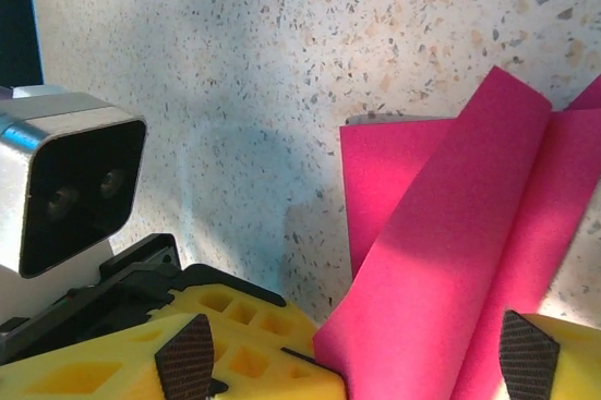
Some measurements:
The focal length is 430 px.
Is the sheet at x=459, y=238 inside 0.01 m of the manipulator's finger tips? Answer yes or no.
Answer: No
